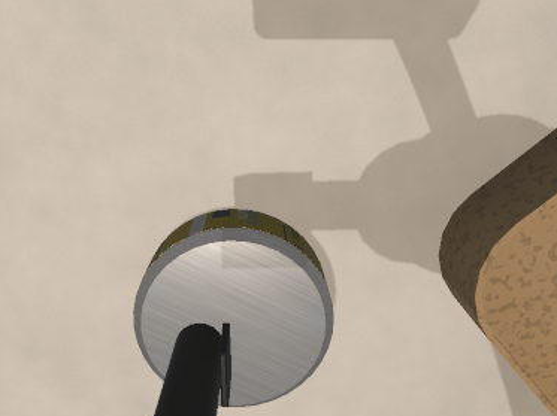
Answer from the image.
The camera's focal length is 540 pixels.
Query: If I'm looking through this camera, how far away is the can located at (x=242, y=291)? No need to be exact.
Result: Judging by eye, the can located at (x=242, y=291) is 22 cm from the camera.
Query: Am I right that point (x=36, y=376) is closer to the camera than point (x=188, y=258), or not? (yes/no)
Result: No
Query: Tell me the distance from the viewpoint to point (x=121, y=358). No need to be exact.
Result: The estimated depth of point (x=121, y=358) from the camera is 27 cm.
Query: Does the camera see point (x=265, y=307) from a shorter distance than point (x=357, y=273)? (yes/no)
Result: Yes
